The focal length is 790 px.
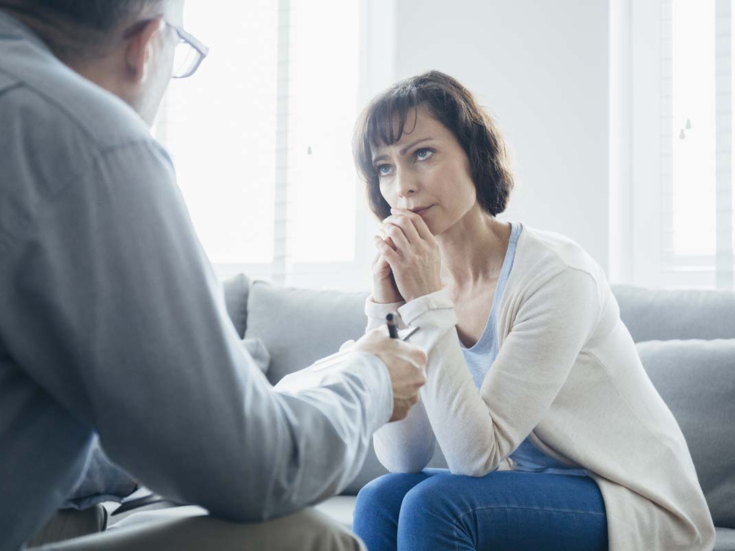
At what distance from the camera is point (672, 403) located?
6.26ft

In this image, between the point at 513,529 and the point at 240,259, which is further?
the point at 240,259

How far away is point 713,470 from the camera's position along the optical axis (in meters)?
1.83

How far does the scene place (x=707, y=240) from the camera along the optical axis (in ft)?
9.37

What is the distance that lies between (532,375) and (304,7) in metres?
2.38

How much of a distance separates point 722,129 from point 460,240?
1345 mm

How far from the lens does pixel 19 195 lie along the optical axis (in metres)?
0.66

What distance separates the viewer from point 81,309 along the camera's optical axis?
2.16 feet

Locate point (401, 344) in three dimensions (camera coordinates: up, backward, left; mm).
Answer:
(-89, -1014, -43)

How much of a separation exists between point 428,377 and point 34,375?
2.85ft

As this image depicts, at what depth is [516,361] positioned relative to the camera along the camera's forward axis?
4.69 feet

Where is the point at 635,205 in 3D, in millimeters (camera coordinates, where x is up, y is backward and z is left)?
(255, -2891, -978)

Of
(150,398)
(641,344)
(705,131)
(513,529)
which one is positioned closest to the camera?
(150,398)

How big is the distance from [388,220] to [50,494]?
1.04 meters

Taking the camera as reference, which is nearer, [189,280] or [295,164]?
[189,280]

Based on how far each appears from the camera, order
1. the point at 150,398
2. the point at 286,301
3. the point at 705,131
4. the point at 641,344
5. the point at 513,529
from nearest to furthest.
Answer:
1. the point at 150,398
2. the point at 513,529
3. the point at 641,344
4. the point at 286,301
5. the point at 705,131

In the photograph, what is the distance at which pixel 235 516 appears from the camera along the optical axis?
742mm

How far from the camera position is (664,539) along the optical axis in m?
1.39

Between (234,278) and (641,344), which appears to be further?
(234,278)

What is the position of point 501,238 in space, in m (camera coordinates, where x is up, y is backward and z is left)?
(0.08, -1.69, -0.29)

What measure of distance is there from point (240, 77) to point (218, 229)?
0.66 meters

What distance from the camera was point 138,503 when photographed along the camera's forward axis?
1888mm

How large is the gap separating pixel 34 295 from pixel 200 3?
10.1ft
